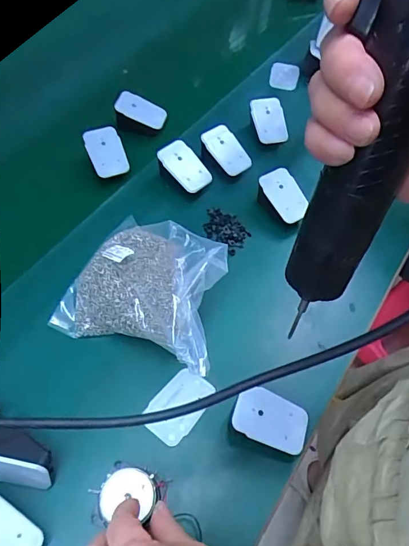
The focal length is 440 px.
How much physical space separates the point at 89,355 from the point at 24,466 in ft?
0.500

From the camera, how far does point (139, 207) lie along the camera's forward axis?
21.95 inches

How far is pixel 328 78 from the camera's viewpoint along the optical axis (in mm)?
177

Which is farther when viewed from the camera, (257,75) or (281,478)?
(257,75)

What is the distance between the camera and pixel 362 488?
0.343 m

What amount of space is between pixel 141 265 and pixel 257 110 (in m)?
0.326

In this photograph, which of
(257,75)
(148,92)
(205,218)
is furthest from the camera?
(148,92)

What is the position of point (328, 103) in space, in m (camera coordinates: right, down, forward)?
(0.050, -0.069, 0.179)

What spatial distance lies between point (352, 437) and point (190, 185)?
1.123 feet

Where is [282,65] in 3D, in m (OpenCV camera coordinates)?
(0.132, -0.351, 0.747)

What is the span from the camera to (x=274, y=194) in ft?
1.791

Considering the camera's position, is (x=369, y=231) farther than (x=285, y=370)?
No

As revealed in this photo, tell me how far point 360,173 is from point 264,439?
270 millimetres

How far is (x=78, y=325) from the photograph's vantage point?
17.92 inches

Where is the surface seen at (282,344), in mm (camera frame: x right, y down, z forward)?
(91, 83, 513)

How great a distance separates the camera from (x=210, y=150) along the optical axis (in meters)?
0.583

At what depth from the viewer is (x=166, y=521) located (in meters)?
0.300

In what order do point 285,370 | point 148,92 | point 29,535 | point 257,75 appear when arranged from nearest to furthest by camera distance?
point 285,370
point 29,535
point 257,75
point 148,92

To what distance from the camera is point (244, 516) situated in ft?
1.265

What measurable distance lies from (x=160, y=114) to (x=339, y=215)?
49.8 centimetres

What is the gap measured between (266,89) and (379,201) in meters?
0.574

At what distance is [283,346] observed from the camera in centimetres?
51.3
